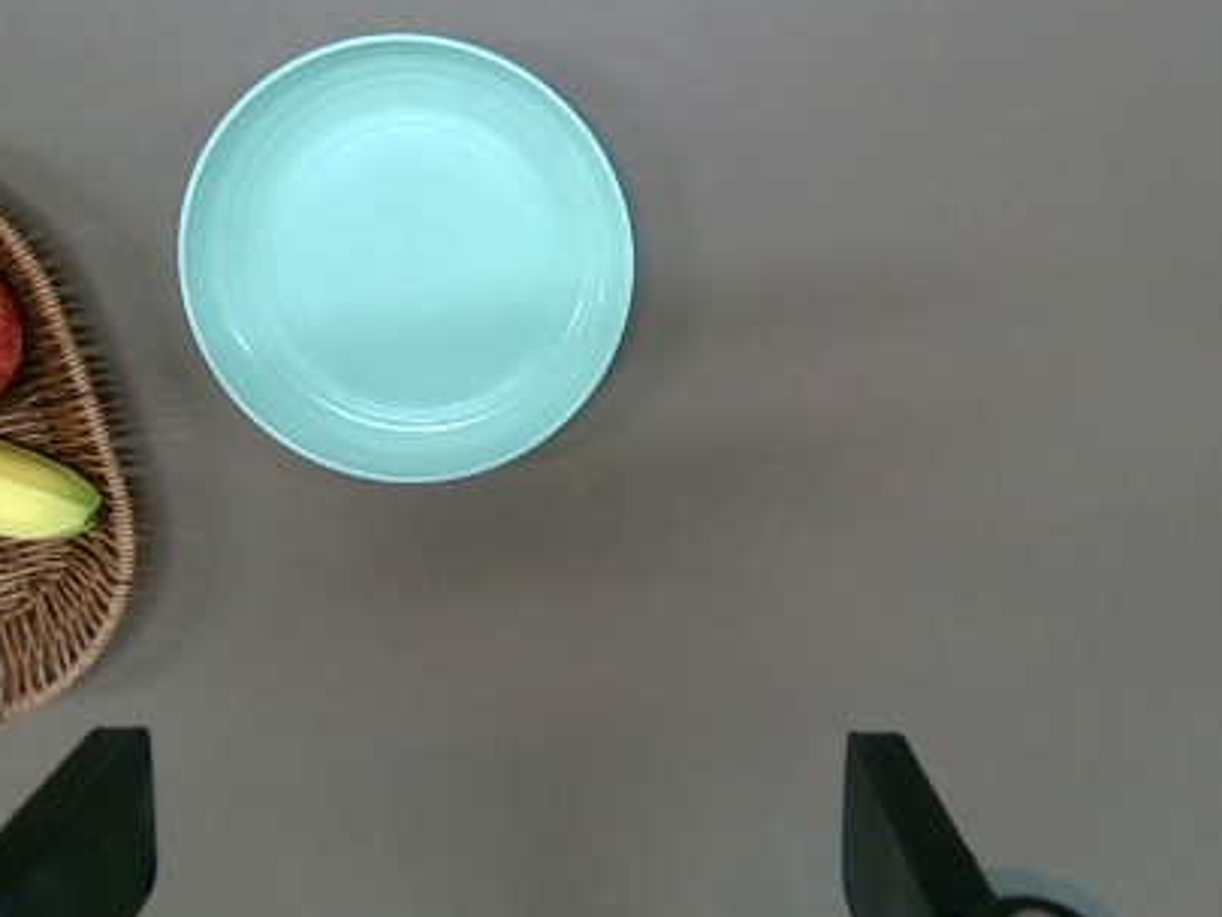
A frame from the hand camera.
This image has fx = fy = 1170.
For the wicker basket @ (28,619) versus the pale mint-green plate @ (402,224) in the camera frame, the vertical direction is down.
If the pale mint-green plate @ (402,224) were picked up and set down at the wicker basket @ (28,619), it would have traveled across the image to the left.
